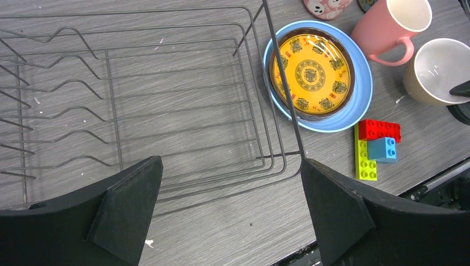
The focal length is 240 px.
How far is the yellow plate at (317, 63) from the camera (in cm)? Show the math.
True size: about 14.9 cm
Edge pixels: (307, 28), (330, 114)
Size in pixels = sqrt((330 - 307)^2 + (114 - 28)^2) = 89 px
Depth = focal length * true size / size in pixels = 240 * 14.9 / 89 = 40.2 cm
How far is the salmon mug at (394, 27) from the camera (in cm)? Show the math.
True size: about 7.9 cm
Edge pixels: (367, 12), (412, 37)
Size in pixels = sqrt((412 - 367)^2 + (37 - 12)^2) = 51 px
Depth = focal length * true size / size in pixels = 240 * 7.9 / 51 = 37.2 cm
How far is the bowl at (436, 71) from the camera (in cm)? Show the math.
True size: about 11.3 cm
Edge pixels: (436, 39), (436, 105)
Size in pixels = 105 - 39 = 66 px
Depth = focal length * true size / size in pixels = 240 * 11.3 / 66 = 41.1 cm
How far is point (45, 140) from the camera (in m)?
0.315
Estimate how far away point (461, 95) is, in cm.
38.8
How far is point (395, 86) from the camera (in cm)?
45.7
